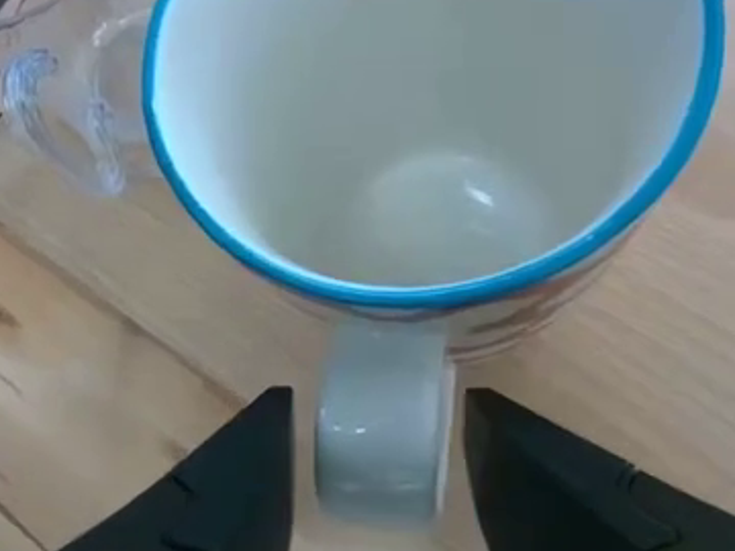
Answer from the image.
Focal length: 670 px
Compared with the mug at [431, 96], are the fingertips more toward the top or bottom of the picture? bottom
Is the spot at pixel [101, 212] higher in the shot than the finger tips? yes
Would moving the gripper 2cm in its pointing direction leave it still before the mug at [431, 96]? yes
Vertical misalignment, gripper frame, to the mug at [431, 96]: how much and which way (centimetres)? up 4.7cm
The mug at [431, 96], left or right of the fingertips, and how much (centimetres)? right 0.9cm
